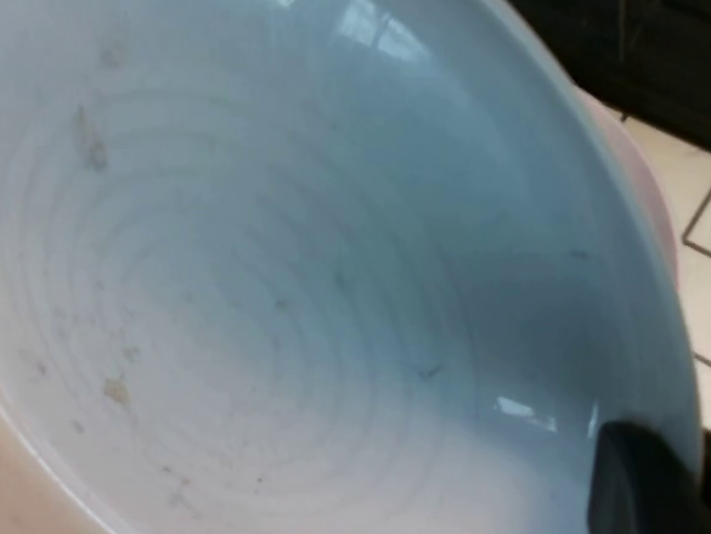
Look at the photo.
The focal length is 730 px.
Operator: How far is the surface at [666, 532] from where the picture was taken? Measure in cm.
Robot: 8.3 centimetres.
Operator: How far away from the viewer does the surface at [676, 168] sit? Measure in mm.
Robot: It's 354 millimetres away.
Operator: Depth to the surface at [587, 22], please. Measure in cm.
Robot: 36.7 centimetres from the camera.
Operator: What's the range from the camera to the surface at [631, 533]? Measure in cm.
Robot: Approximately 9.1 centimetres.
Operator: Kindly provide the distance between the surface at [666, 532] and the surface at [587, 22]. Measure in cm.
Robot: Best guess: 33.1 centimetres.
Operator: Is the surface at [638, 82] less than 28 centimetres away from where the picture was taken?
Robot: no
